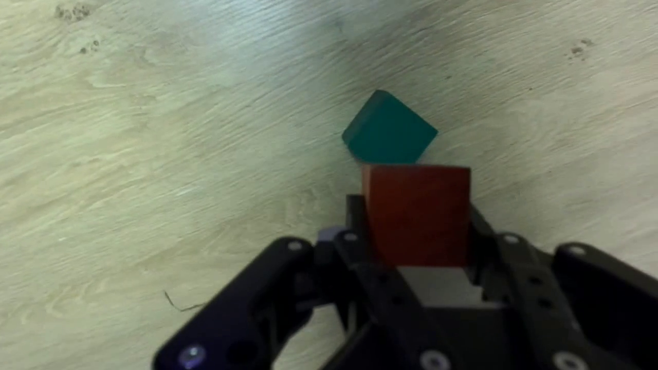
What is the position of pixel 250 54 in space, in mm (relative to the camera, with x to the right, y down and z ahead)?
(-64, -105, 299)

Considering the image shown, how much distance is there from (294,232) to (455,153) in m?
0.158

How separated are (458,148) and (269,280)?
269mm

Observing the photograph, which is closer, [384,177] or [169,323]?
[384,177]

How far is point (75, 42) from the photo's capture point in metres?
0.290

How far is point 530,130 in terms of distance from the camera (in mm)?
330

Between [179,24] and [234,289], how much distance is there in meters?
0.262

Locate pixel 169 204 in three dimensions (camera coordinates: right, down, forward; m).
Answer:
(-0.139, 0.015, 0.324)

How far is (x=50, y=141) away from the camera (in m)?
0.306

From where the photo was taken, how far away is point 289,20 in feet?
0.966

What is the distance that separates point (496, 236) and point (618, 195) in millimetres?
306

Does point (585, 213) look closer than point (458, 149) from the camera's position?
No

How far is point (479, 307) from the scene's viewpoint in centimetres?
9.7

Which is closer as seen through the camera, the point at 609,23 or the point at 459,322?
the point at 459,322

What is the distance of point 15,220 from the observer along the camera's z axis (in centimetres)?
32.1

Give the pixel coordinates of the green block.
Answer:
(393, 131)

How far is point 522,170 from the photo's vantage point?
1.115ft

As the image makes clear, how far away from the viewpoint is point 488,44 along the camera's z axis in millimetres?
308

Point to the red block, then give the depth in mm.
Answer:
[419,215], 145 mm
